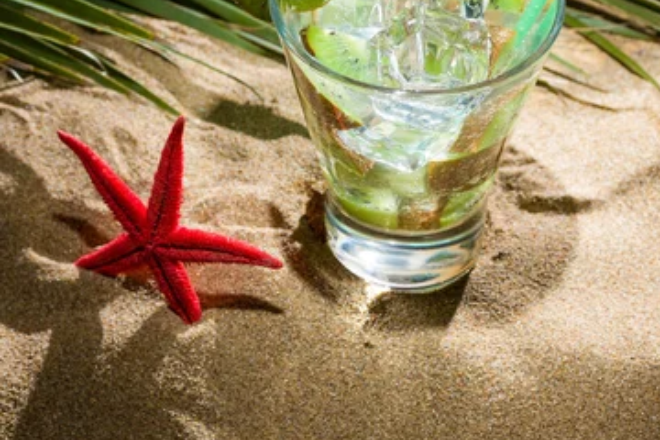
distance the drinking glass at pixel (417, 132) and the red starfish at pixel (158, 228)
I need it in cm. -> Best guess: 10.2 cm.
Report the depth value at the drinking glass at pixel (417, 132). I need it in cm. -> Roughly 60.2 cm.
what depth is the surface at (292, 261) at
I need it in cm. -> I'd estimate 67.8 cm.
